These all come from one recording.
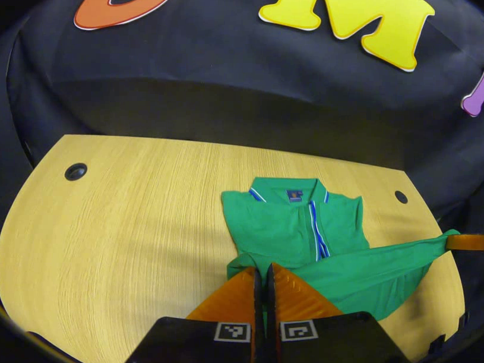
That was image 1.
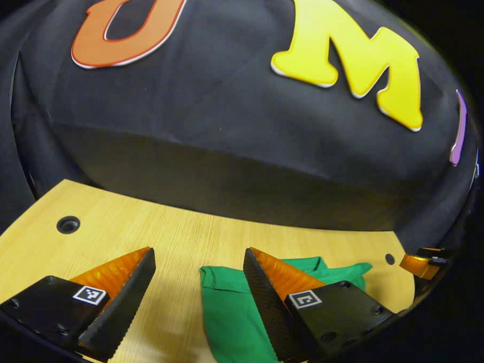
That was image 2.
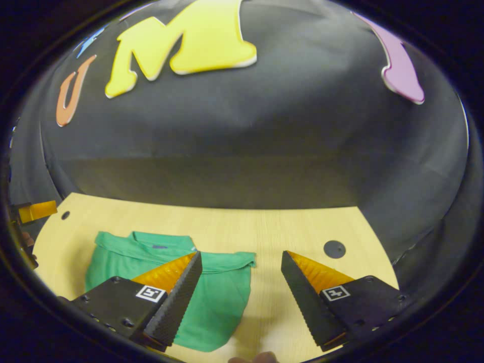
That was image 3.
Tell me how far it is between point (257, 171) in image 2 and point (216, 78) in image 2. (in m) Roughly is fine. 0.16 meters.
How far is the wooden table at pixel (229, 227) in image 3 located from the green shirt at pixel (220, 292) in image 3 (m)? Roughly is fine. 0.17 meters.
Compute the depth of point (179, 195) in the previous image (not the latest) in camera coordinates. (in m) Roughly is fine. 0.29 meters.
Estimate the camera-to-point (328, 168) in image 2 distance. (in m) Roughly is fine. 0.26 meters.
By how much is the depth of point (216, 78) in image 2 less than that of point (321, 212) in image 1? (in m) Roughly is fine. 0.05 meters.
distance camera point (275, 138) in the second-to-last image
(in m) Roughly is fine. 0.23 meters.
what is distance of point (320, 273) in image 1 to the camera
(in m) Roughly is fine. 0.15 meters.
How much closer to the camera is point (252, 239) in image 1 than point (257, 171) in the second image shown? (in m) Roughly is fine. 0.06 meters.
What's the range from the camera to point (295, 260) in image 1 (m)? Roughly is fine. 0.19 meters.
